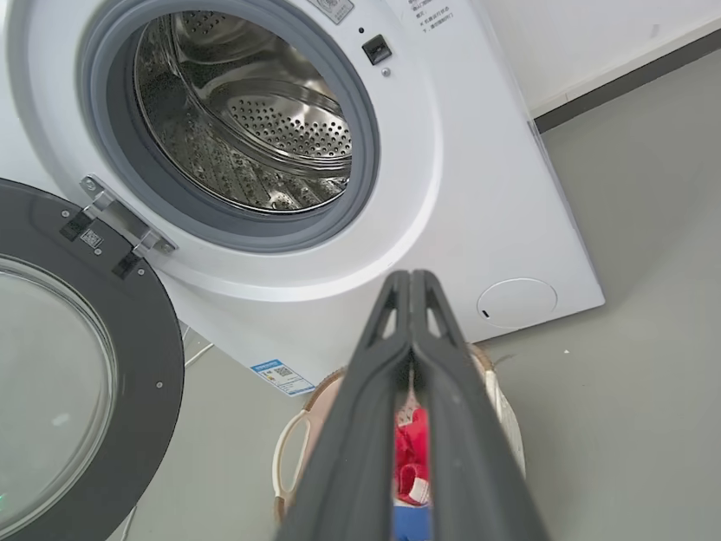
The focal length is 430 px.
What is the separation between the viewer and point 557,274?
0.563 m

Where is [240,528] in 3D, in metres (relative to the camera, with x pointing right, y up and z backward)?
(-0.212, -0.457, -0.783)

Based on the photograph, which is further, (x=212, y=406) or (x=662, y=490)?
(x=212, y=406)

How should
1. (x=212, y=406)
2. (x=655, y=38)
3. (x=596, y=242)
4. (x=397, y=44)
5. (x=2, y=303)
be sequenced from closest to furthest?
(x=397, y=44)
(x=2, y=303)
(x=596, y=242)
(x=655, y=38)
(x=212, y=406)

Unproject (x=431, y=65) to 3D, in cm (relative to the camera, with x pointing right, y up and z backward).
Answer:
(6.6, 19.6, -39.7)

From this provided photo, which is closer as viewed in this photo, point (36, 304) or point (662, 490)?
point (662, 490)

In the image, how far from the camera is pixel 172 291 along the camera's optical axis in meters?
0.696

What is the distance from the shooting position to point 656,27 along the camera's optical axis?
82.4 cm

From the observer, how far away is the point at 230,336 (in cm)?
75.8

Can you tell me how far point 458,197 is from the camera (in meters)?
0.496

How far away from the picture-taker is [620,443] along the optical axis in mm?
499

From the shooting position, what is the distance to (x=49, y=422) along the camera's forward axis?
0.512 m

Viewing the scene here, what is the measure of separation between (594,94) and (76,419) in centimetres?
112.9

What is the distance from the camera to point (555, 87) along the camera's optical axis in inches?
36.94

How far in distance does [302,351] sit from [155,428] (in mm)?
249

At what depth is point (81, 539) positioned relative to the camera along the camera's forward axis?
52.8 centimetres

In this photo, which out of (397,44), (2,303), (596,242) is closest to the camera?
(397,44)

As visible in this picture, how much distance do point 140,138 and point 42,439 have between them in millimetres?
376

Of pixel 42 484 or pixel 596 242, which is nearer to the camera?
pixel 42 484

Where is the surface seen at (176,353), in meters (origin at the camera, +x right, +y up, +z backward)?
(-0.254, -0.114, -0.621)

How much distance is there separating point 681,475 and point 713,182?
486 mm

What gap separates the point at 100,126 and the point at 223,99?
39.6 centimetres

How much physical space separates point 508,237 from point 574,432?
0.274 meters
